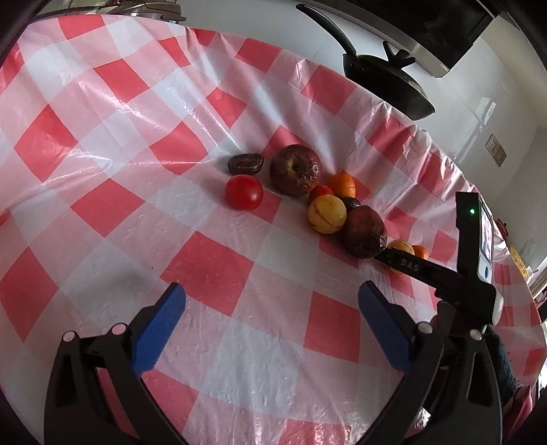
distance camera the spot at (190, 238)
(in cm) Around 16.4 cm
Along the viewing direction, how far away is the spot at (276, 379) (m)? Around 0.111 m
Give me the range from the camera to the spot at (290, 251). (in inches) Around 8.0 in
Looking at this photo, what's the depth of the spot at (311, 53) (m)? Around 0.626 m
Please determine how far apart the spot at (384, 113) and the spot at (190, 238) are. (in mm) Around 273 mm
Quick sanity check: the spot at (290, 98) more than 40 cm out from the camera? Nope
